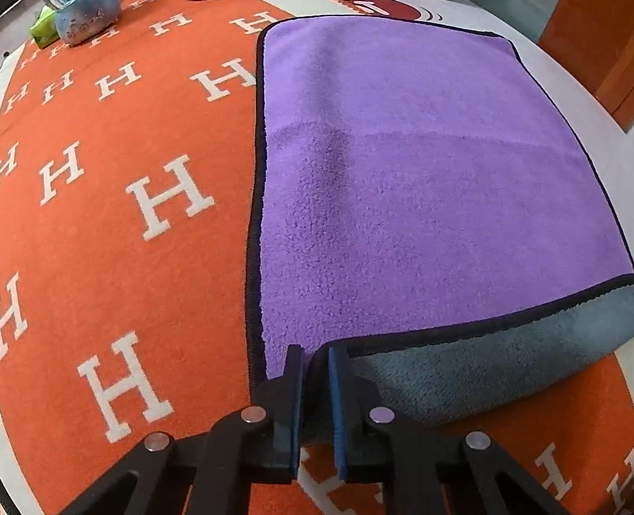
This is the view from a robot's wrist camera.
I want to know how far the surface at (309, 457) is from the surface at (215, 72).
268 mm
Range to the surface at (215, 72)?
211 mm
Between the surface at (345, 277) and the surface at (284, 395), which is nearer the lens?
the surface at (284, 395)
